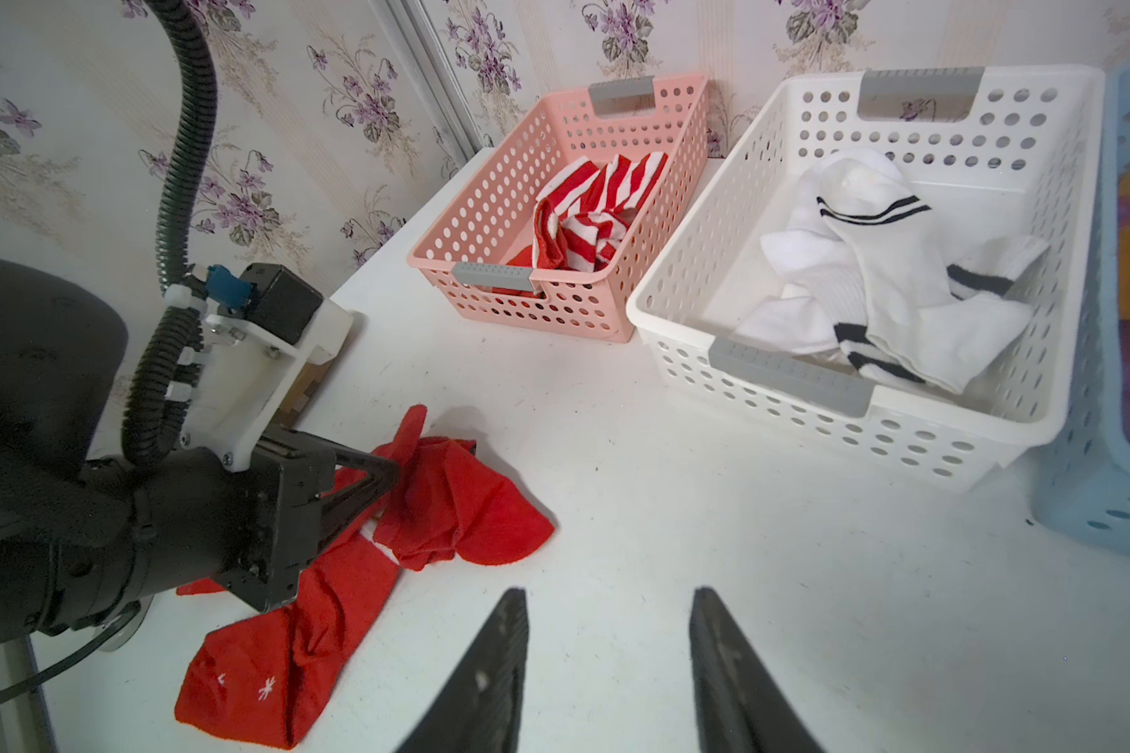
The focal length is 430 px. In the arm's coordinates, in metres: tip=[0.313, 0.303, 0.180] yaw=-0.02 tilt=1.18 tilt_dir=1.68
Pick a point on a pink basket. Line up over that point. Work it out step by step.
Pink basket: at (479, 234)
Spot straight below the gripper: (697, 693)
Error right in the image ≈ -0.176 m
Error up in the image ≈ 0.373 m
Image right, in the arm's axes = (cos(yaw), sin(yaw)) = (cos(-0.02), sin(-0.02)) = (1.000, -0.020)
Image up, in the arm's axes = (-sin(yaw), cos(yaw)) = (0.020, 1.000)
Move = error right × image right + error up × image up = -0.176 × (1.000, -0.020) + 0.373 × (0.020, 1.000) = (-0.169, 0.377) m
Goal = tip + move = (0.313, 0.303) + (-0.169, 0.377) = (0.144, 0.680) m
Length of the move = √((-0.169)² + 0.377²) = 0.413 m
Already lined up (within 0.02 m)? 0.413 ≥ 0.02, so no
